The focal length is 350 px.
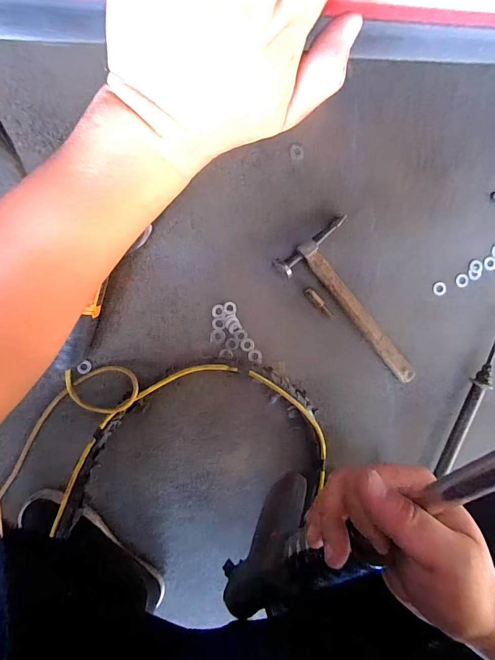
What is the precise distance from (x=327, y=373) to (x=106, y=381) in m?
0.383

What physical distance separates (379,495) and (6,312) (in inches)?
9.27

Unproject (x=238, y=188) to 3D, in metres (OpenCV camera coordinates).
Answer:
(-0.016, -0.237, 0.590)

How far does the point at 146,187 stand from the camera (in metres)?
0.200

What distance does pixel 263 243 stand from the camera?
60.7 centimetres

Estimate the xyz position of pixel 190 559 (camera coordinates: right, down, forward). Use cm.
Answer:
(-10.4, 41.4, 63.5)

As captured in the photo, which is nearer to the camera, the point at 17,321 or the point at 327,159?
the point at 17,321

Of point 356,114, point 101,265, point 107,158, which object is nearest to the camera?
point 107,158

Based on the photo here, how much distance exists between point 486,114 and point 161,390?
728 mm

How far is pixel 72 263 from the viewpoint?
20.8cm

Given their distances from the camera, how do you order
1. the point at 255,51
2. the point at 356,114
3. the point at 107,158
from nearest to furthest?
1. the point at 255,51
2. the point at 107,158
3. the point at 356,114

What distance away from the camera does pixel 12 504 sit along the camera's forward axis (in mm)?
604

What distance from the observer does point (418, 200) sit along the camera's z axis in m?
0.611

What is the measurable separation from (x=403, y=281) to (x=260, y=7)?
1.803 ft

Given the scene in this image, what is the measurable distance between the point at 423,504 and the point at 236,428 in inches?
17.36

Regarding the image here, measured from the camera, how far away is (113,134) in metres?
0.181

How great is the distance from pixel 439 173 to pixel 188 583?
0.848 metres

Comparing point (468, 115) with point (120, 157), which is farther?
point (468, 115)

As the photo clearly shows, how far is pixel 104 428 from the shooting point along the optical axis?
0.587m

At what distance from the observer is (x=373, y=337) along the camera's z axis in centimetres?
60.3

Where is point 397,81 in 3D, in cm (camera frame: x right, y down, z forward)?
(25.1, -41.6, 58.9)

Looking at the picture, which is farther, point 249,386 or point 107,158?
point 249,386

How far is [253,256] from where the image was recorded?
60.6cm
